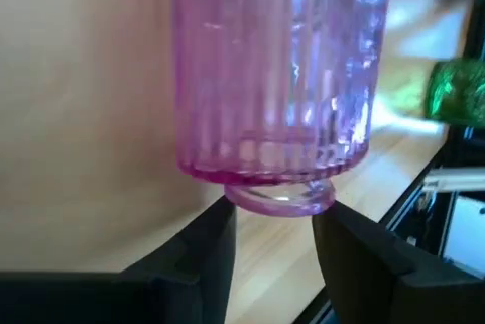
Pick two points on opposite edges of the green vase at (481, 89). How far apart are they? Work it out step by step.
Real span ≈ 6.2 cm
Opposite edges: (478, 127), (484, 62)
Span in the image = √((484 - 478)² + (127 - 62)²) = 65 px
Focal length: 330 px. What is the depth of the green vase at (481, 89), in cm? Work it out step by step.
Distance = focal length · real span / span in the image = 330 · 6.2 / 65 = 31.5 cm
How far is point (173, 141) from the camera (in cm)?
10.4
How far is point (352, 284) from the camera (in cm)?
7.5
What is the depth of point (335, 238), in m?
0.08
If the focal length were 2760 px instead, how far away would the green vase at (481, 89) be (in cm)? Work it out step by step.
Distance = focal length · real span / span in the image = 2760 · 6.2 / 65 = 263.3 cm
